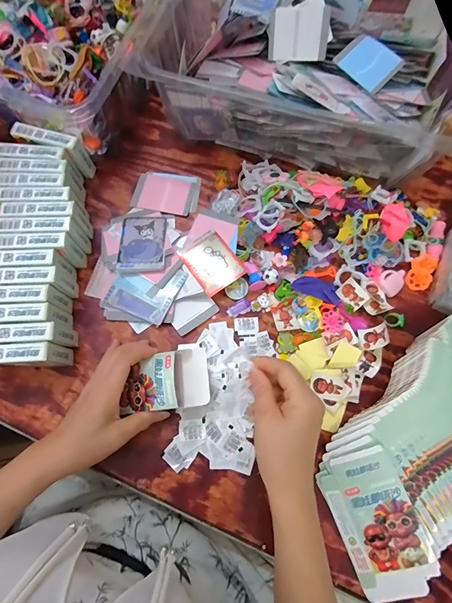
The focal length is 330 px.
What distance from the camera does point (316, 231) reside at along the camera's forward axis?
46.1cm

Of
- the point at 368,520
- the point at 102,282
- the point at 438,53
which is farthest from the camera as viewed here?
the point at 438,53

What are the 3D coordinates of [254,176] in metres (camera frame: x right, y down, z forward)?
(0.043, -0.186, 0.489)

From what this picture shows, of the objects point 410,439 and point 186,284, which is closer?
point 410,439

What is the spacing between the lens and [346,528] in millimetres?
360

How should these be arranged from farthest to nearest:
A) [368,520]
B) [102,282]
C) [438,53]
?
[438,53] → [102,282] → [368,520]

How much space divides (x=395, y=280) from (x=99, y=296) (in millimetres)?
407

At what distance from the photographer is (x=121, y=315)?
44.1 cm

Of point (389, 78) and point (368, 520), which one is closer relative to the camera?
point (368, 520)

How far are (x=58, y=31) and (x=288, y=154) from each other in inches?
15.25

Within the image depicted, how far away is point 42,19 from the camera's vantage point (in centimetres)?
51.4

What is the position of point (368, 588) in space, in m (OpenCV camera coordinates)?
(0.153, 0.310, 0.347)

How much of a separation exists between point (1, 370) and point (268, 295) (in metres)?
0.358

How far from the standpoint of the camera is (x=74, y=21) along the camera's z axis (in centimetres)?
51.3

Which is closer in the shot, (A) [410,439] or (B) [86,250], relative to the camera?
(A) [410,439]

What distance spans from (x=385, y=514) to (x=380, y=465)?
5.0 centimetres

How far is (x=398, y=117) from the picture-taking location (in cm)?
48.3

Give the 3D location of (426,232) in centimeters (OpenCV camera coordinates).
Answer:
(29.0, -10.0, 47.0)

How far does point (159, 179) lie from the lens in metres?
0.518

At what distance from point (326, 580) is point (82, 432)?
25.9cm

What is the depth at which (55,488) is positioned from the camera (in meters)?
0.424

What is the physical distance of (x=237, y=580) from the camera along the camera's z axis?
0.373m

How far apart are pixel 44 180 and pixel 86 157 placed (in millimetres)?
79
